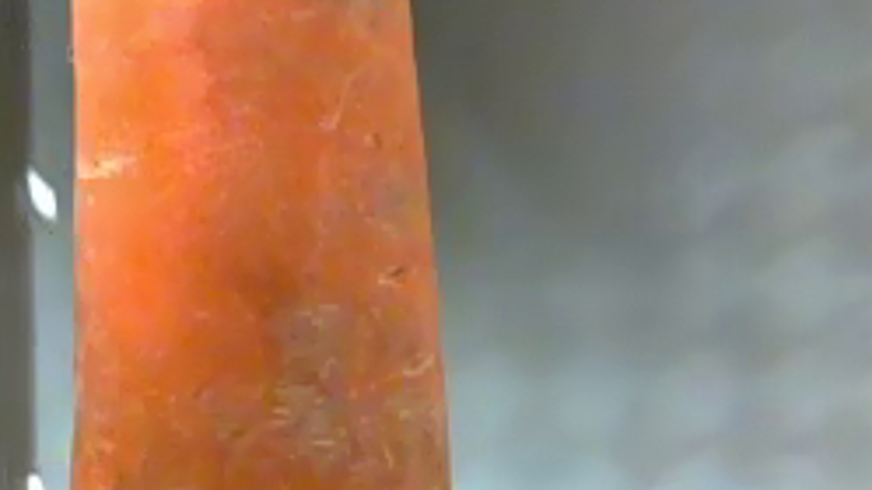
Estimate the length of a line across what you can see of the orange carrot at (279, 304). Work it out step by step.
Physical size ≈ 2.8 cm
Edge pixels: (78, 304), (436, 304)
Size in the image = 436 - 78 = 358 px
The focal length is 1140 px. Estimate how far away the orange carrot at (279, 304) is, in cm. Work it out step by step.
Distance = focal length · physical size / size in the image = 1140 · 2.8 / 358 = 8.9 cm
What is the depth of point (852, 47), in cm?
18.8
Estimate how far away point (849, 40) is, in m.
0.188
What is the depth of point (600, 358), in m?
0.188
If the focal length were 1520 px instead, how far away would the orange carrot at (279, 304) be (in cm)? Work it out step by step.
Distance = focal length · physical size / size in the image = 1520 · 2.8 / 358 = 11.9 cm
